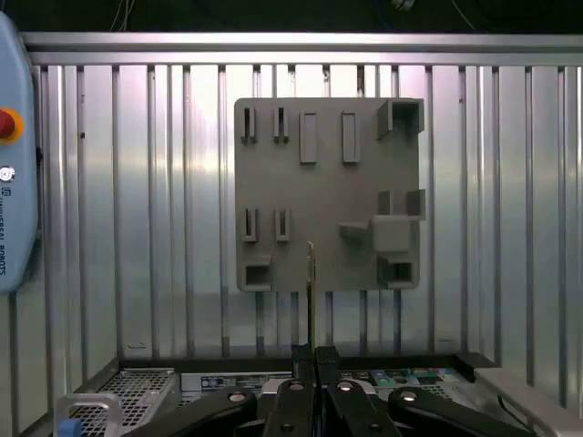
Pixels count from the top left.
Operator: Let me know how far beyond point <492, 283> point <426, 24> sits along the viewing direction. Report lengths in cm. Reply in plain English.
Robot: Roughly 81.8 centimetres farther from the camera.
Operator: How far into the scene is point <284, 68>, counting from the camera, in cm? Reply in plain English.
Robot: The camera is 41.1 centimetres from point <284, 68>.
Operator: Please give distance of the tray at <328, 155> from point <536, 241>. Report lengths in cm. Reply in plain English.
Robot: Roughly 26.7 centimetres in a straight line.
